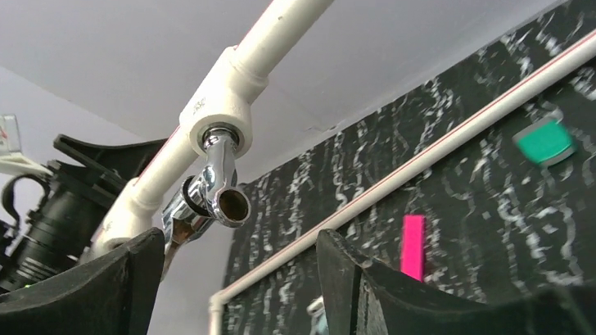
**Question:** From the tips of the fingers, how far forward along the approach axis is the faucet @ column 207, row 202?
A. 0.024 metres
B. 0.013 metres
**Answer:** A. 0.024 metres

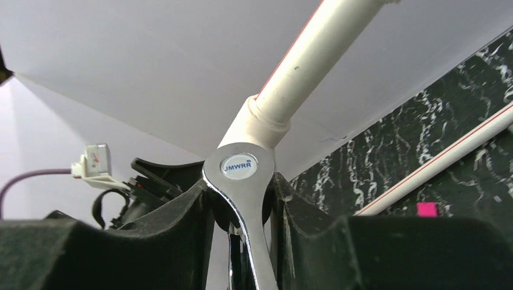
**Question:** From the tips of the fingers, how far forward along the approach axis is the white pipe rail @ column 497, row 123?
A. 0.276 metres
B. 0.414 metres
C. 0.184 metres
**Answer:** C. 0.184 metres

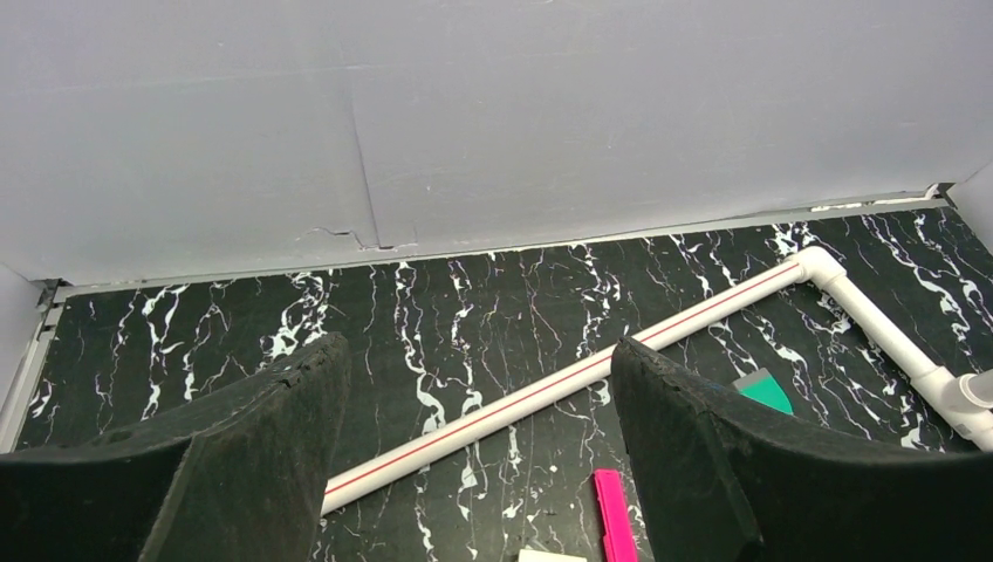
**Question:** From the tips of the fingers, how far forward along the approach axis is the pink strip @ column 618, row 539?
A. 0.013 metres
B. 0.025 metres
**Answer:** B. 0.025 metres

